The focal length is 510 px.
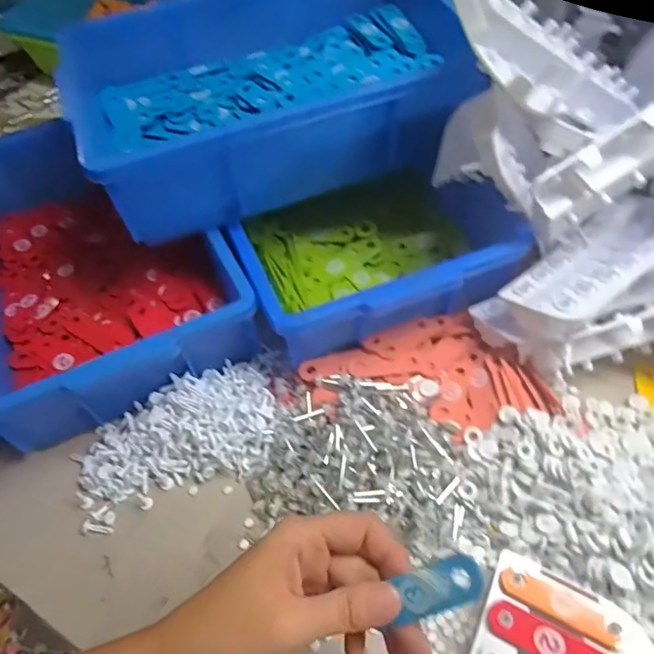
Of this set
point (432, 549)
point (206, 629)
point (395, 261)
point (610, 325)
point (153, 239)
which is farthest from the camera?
point (395, 261)

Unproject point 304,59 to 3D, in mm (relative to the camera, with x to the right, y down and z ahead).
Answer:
(-24, -289, 579)

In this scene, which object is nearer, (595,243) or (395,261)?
(595,243)

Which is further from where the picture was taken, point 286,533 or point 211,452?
point 211,452

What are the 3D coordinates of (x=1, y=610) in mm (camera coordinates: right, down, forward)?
(-525, 457, 796)

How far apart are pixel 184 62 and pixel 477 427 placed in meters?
0.491

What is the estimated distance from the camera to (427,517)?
39.2 centimetres

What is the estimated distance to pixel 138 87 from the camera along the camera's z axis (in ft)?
1.832

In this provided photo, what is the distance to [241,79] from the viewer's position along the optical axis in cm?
56.7

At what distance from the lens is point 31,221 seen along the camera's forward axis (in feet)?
2.085

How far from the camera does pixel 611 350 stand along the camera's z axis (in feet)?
1.485

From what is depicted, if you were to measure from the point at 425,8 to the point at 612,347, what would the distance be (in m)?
0.394

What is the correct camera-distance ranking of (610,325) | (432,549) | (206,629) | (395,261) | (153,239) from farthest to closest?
(395,261) → (153,239) → (610,325) → (432,549) → (206,629)

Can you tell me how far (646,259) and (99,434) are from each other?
520 mm

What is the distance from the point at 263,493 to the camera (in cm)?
42.8

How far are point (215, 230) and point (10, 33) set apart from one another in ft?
1.908

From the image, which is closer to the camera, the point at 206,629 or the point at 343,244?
the point at 206,629

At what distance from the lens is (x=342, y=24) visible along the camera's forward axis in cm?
62.0

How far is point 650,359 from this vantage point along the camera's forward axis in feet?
1.603

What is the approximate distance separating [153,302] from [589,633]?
0.464m

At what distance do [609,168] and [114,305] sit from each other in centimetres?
46.4

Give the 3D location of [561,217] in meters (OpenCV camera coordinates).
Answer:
(0.188, -0.086, 0.413)

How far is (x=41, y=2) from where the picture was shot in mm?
819
